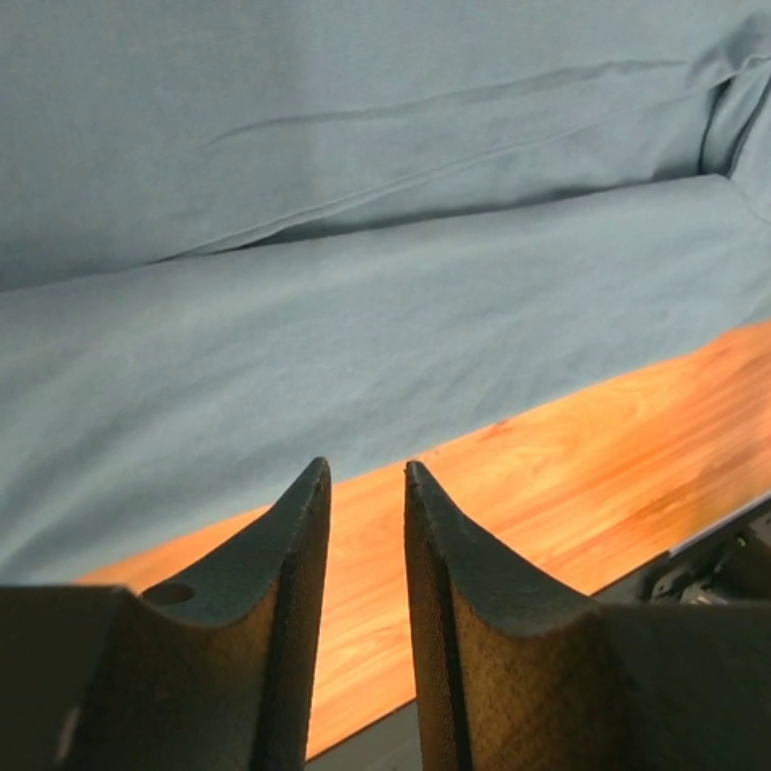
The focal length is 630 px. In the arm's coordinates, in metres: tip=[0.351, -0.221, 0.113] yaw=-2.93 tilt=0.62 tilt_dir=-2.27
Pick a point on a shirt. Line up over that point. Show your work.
Shirt: pixel (249, 322)
Spot straight below the gripper: (234, 332)
Error right in the image ≈ 0.006 m
Error up in the image ≈ 0.003 m
Image right, in the arm's axes = (cos(yaw), sin(yaw)) = (cos(-2.93), sin(-2.93)) = (-0.978, -0.210)
Image up, in the arm's axes = (-sin(yaw), cos(yaw)) = (0.210, -0.978)
Move = error right · image right + error up · image up = 0.006 · (-0.978, -0.210) + 0.003 · (0.210, -0.978) = (-0.005, -0.004) m
New position = tip + move = (0.351, -0.221) + (-0.005, -0.004) = (0.346, -0.225) m
Length of the move = √((-0.005)² + (-0.004)²) = 0.006 m
Lined up to begin with (within 0.02 m)? 0.006 < 0.02, so yes
